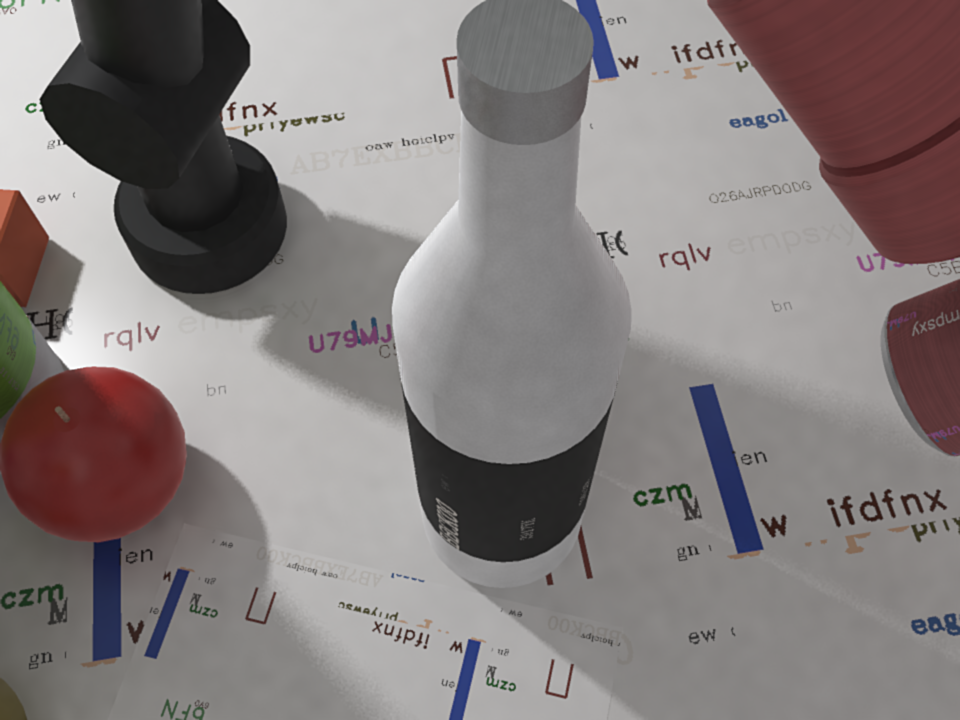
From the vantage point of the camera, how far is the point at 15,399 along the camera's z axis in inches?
18.65

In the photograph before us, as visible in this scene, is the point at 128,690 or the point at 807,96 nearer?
the point at 807,96

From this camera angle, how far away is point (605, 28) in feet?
2.094

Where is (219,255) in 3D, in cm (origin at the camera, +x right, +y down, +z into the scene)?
(-13.1, -5.3, 52.1)

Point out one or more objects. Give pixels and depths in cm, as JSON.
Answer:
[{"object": "bottle", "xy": [511, 309], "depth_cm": 28.5}]

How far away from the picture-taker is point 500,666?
1.502ft

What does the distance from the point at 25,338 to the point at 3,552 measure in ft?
0.331

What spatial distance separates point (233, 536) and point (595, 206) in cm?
26.2

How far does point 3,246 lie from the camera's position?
0.515 metres

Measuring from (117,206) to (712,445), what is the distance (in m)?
0.326

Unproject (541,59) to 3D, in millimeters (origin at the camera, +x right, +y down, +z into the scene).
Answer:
(13, -65, 224)

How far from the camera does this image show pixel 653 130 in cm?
60.0

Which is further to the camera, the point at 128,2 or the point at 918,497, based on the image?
the point at 918,497

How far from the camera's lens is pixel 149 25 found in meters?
0.399

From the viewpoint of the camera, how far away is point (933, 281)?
1.810ft

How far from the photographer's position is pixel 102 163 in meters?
0.470

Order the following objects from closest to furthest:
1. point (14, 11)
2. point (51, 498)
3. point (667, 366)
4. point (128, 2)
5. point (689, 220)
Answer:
point (128, 2) → point (51, 498) → point (667, 366) → point (689, 220) → point (14, 11)

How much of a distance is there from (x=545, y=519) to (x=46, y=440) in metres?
0.210
